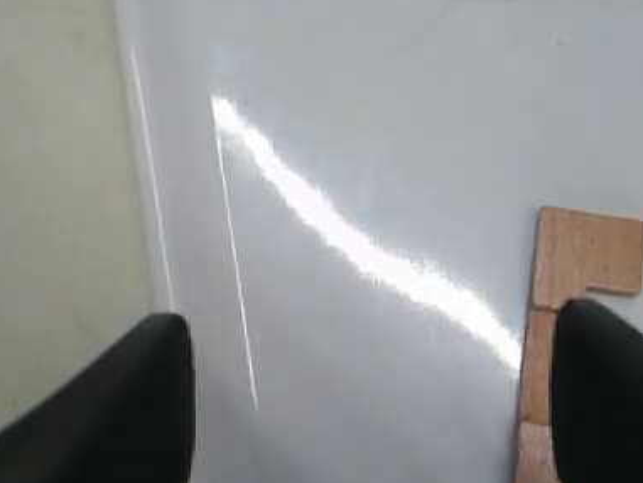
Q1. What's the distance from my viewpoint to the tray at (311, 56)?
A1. 22.4cm from the camera.

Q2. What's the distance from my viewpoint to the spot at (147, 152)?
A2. 21.4cm from the camera.

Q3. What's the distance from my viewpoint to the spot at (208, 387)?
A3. 20.6cm from the camera.

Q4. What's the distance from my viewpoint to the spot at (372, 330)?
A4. 20.8cm from the camera.

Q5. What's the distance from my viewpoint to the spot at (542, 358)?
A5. 20.1cm from the camera.

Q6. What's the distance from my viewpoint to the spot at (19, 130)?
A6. 22.5cm from the camera.

